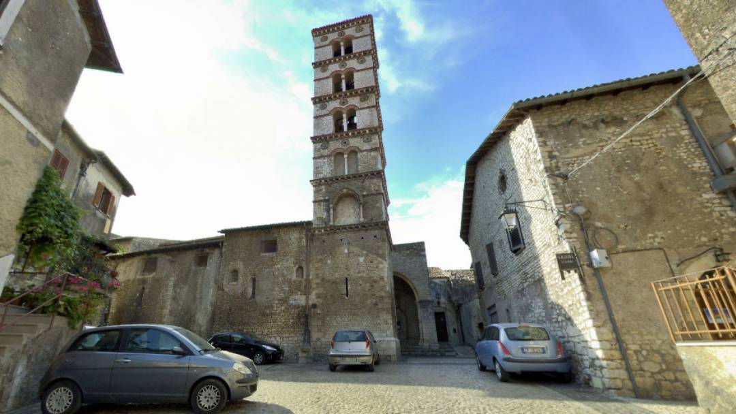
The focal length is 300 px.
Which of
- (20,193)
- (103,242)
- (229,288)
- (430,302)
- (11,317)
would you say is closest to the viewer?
(20,193)

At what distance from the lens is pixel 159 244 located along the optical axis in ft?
78.0

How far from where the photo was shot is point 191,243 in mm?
18312

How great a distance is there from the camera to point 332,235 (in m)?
15.8

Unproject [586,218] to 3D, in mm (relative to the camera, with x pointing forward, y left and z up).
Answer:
(7449, -5338, -291)

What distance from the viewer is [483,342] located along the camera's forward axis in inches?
350

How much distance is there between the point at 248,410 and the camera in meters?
5.20

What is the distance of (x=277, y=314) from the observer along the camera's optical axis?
14766 mm

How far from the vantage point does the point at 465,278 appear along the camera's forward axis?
1039 inches

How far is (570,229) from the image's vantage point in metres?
7.37

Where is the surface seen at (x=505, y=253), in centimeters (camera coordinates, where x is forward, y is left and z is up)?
(1170, -527, -179)

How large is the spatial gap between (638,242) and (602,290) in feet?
4.95

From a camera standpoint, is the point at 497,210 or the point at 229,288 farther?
the point at 229,288

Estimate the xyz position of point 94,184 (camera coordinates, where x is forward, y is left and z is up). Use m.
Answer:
(11.92, 10.70, 0.87)

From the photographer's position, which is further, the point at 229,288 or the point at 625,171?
the point at 229,288

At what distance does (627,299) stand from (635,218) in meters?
2.02

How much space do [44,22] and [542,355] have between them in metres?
12.0

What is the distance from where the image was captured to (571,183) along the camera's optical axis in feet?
25.8

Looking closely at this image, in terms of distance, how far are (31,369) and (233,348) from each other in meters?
7.80

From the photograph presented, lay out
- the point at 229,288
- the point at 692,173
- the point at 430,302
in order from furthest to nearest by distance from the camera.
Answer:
the point at 430,302
the point at 229,288
the point at 692,173

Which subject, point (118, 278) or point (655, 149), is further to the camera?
point (118, 278)

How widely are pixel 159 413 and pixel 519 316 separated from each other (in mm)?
10364

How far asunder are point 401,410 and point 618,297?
17.5ft
